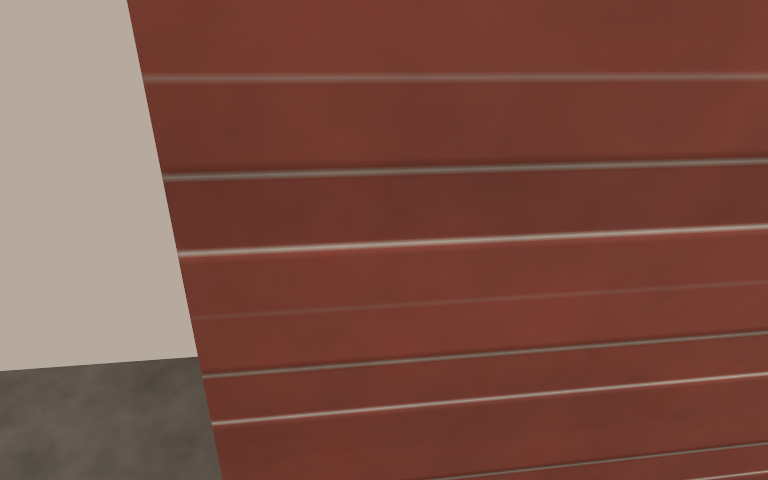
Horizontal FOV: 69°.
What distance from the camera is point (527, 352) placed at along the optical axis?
589 millimetres

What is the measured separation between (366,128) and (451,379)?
11.92 inches

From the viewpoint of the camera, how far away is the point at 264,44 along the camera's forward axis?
37.7 cm

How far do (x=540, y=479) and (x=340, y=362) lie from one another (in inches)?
14.15

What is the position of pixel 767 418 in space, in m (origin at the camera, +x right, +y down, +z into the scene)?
(0.500, 0.233, 0.730)

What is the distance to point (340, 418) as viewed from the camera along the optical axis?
60.5 cm

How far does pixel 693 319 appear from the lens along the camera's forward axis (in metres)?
0.598

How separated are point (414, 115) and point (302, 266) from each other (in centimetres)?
16.2

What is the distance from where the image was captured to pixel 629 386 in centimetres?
64.8

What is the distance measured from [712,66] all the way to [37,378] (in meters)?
1.705

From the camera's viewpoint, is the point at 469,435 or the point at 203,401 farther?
the point at 203,401

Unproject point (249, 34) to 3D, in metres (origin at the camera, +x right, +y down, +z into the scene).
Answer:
(-0.089, -0.137, 0.372)

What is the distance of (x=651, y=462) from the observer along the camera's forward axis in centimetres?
74.9

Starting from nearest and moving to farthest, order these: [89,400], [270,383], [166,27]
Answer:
[166,27] < [270,383] < [89,400]

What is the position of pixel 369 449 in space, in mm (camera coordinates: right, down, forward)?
(-17, 241, 643)

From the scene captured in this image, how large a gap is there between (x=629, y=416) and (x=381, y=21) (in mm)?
560

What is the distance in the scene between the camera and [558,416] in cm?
66.1

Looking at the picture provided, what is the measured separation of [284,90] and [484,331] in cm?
31.0

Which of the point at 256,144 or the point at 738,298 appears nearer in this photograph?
the point at 256,144

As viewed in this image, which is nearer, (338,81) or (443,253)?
(338,81)

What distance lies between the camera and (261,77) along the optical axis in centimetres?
38.9

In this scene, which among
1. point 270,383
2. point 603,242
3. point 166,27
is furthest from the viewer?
point 270,383

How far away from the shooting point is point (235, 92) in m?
0.392
